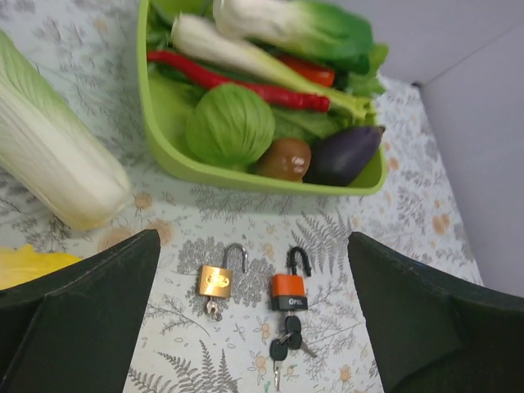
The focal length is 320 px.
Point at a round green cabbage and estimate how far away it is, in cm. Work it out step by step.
Pixel: (229, 124)
Opposite edges: (198, 104), (262, 154)
Size in pixels = sqrt((262 - 198)**2 + (154 - 104)**2) = 81 px
Physical size ~ 8.9 cm
Depth = focal length * physical size / size in pixels = 320 * 8.9 / 81 = 35.2 cm
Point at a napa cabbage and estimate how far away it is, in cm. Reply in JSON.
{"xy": [50, 156], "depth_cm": 24.6}
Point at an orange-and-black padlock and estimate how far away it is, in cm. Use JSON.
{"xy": [289, 286], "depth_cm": 38.4}
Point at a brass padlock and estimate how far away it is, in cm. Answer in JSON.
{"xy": [216, 282], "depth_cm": 34.8}
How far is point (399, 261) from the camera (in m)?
0.104
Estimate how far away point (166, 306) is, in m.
0.323
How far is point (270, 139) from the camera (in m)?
0.364
